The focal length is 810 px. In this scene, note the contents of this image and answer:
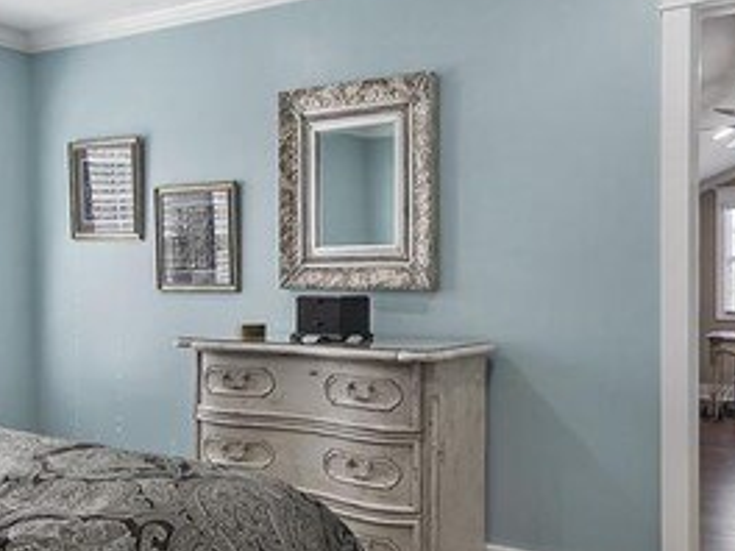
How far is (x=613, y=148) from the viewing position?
282cm

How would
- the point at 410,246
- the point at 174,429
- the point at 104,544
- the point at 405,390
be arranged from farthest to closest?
the point at 174,429 > the point at 410,246 > the point at 405,390 > the point at 104,544

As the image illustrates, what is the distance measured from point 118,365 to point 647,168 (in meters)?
2.83

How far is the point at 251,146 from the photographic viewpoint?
12.4 ft

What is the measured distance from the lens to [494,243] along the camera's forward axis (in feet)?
10.1

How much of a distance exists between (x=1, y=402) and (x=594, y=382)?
3.16 m

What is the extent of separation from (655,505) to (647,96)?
1.42 meters

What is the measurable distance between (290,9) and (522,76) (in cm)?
120

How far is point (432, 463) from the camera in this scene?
2729mm

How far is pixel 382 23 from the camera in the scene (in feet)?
11.1

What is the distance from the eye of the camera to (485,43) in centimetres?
311

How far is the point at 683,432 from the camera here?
2.66m

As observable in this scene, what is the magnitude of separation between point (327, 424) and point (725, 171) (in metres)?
6.51

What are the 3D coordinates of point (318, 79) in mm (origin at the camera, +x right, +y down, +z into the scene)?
(-203, -857, 3549)

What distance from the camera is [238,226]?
3.82 meters

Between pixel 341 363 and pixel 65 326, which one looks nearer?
pixel 341 363

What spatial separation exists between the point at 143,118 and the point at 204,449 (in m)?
1.81

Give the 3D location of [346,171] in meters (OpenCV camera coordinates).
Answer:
(-0.08, -0.45, 3.48)

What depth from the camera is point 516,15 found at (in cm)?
303

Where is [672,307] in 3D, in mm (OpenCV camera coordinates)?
(1044, 110, 2679)

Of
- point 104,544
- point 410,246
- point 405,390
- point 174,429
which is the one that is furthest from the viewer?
point 174,429

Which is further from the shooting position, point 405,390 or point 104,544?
point 405,390

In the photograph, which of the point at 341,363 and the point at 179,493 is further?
the point at 341,363
